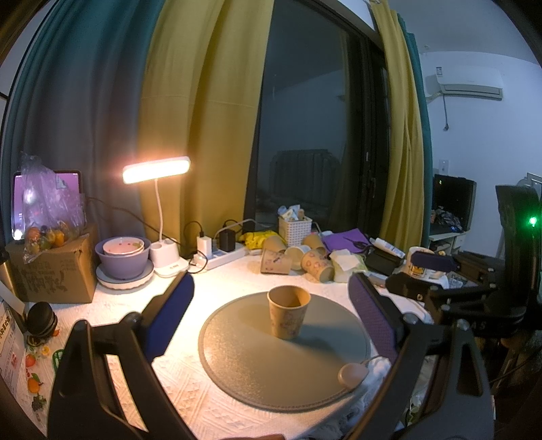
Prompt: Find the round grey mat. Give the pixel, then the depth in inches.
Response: (285, 351), 11.7 inches

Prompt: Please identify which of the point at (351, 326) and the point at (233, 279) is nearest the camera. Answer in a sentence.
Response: In the comparison between the point at (351, 326) and the point at (233, 279), the closer to the camera is the point at (351, 326).

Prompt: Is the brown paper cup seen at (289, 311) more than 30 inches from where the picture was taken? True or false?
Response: false

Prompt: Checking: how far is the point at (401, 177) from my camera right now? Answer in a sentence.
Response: The camera sees the point at (401, 177) at a depth of 41.8 inches.

